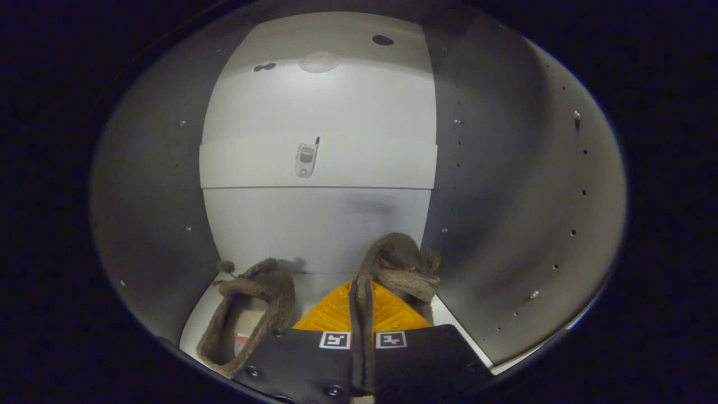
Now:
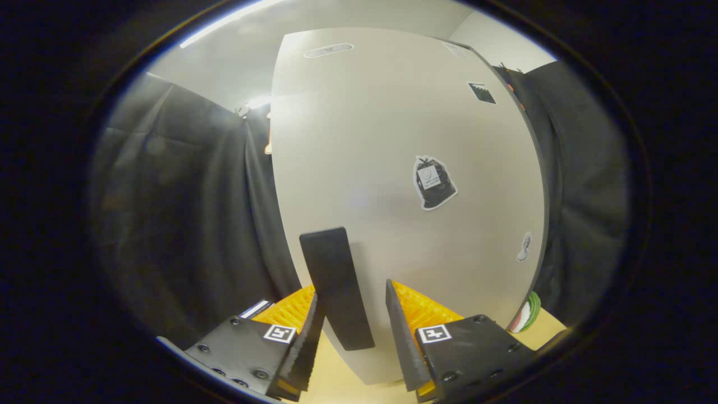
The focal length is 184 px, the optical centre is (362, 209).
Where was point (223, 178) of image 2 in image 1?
out of view
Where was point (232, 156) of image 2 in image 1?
out of view
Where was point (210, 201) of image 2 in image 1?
out of view
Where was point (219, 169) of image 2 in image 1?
out of view
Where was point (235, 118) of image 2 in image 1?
out of view
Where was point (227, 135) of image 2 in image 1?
out of view
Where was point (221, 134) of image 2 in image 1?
out of view
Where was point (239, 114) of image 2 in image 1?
out of view
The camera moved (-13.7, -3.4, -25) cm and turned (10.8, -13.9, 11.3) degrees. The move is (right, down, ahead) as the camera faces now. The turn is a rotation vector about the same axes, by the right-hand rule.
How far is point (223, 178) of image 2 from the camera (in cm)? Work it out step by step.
Match in image 1: out of view, so can't triangulate
Depth ≈ 60.2 cm
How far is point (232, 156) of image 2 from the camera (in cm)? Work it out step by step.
Match in image 1: out of view, so can't triangulate
Depth ≈ 65.5 cm
